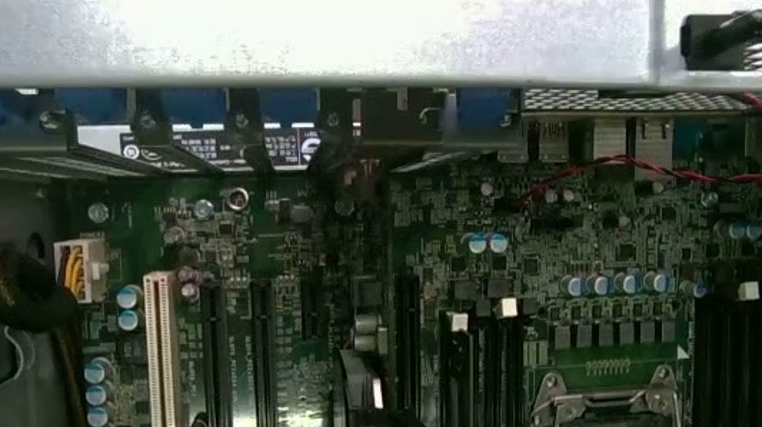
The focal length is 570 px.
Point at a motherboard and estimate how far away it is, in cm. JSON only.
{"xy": [513, 296], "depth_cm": 25.1}
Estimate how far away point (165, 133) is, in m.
0.125
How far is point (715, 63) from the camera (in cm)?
9.6
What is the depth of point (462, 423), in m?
0.251
